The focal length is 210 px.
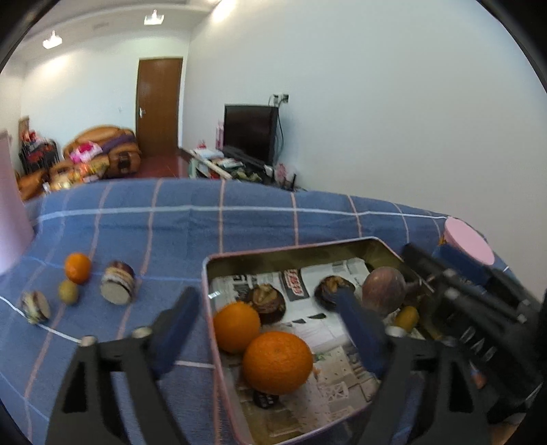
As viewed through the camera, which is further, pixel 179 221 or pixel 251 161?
pixel 251 161

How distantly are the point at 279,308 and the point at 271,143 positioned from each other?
141.7 cm

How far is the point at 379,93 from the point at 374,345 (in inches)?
46.98

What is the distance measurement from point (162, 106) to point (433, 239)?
441.2cm

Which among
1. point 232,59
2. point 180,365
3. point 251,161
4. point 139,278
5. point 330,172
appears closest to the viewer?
point 180,365

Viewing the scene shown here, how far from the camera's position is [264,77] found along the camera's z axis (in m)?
1.437

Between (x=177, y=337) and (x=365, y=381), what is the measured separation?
0.149 meters

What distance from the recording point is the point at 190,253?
228 mm

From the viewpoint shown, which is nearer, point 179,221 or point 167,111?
point 179,221

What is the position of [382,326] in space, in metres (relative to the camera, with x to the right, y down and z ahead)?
(0.049, 0.039, 0.073)

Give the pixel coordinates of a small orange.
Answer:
[78,267]

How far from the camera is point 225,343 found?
13.5cm

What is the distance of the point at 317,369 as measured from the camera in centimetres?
13.9

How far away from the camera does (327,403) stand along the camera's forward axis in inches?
4.42

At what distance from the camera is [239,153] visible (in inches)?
68.12

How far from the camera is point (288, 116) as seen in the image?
1364 mm

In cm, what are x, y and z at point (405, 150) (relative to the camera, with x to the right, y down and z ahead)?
(67.1, -40.8, 79.5)

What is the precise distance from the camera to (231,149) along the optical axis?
182.6 cm
